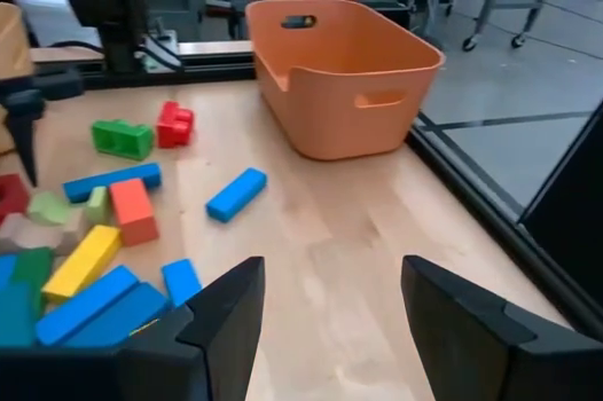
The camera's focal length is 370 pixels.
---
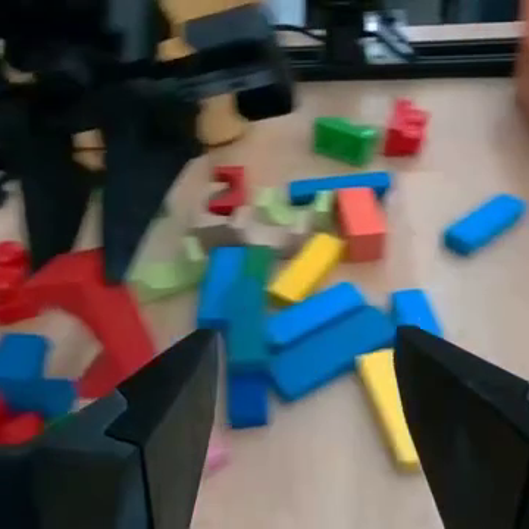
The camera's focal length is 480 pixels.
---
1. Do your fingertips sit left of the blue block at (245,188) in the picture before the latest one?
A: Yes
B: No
B
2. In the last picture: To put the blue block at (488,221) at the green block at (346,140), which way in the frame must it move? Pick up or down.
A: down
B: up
B
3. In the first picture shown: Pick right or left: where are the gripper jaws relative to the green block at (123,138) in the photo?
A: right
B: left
A
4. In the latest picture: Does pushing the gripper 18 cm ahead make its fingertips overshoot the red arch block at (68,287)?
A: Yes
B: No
A
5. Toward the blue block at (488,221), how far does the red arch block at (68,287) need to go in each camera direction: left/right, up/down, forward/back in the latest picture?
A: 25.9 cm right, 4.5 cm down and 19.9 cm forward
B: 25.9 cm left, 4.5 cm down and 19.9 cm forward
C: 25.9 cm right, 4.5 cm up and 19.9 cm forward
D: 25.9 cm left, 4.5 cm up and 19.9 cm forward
C
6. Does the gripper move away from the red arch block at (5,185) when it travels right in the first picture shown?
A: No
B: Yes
B
